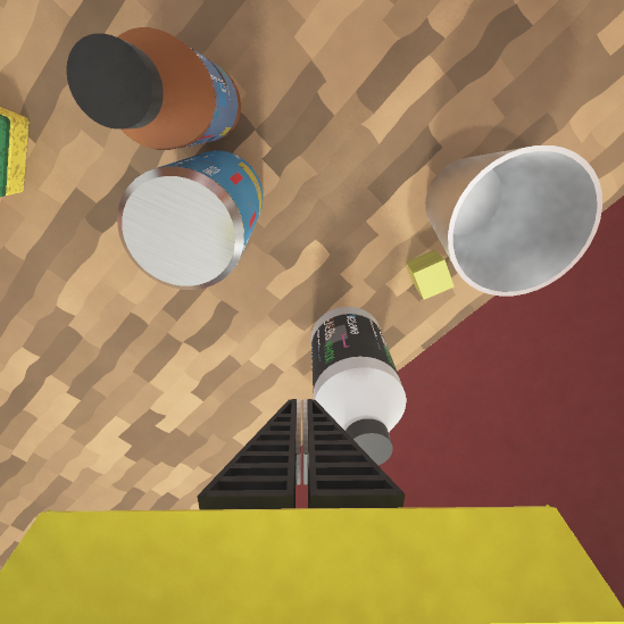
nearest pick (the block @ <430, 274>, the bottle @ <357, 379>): the bottle
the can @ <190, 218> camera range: 19.4 centimetres
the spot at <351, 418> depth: 25.4 centimetres
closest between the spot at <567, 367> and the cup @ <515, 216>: the cup @ <515, 216>
